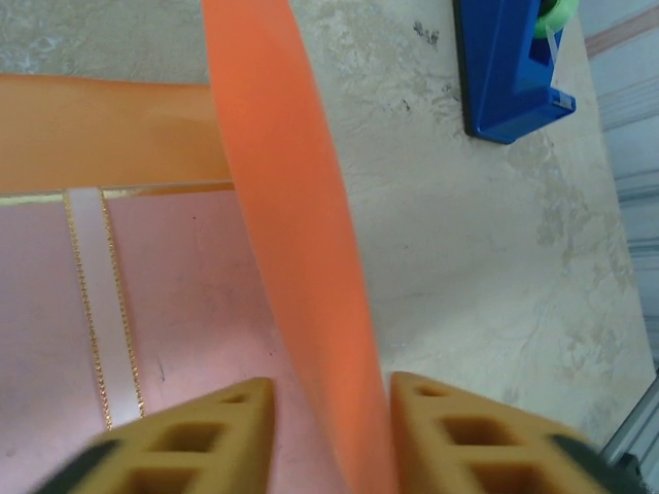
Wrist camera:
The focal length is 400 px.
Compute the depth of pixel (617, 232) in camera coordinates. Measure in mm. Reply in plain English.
Seen from the camera, pixel (617, 232) lies at a depth of 504 millimeters.

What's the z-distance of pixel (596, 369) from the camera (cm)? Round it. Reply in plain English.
Pixel (596, 369) appears at a camera distance of 43 centimeters.

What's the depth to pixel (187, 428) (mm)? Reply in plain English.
Relative to the camera, pixel (187, 428) sits at a depth of 72 millimeters.

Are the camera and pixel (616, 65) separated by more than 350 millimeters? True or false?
True

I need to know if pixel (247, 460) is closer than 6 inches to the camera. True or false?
True

